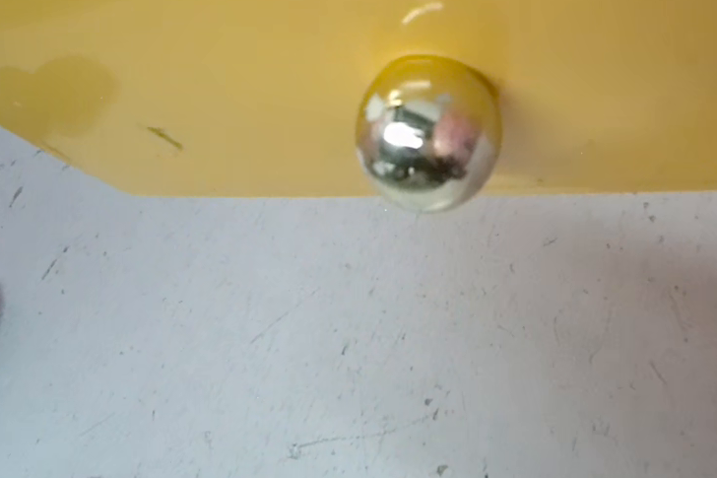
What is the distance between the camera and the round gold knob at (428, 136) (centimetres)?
9.6
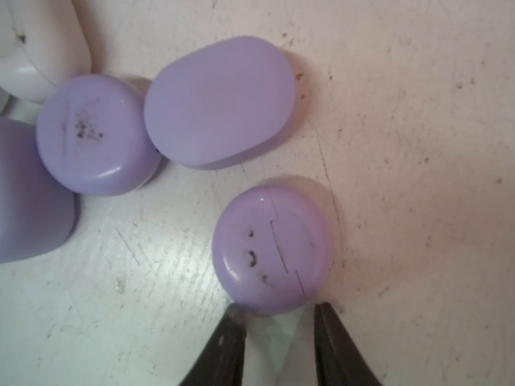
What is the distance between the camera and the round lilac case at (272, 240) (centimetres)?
8.5
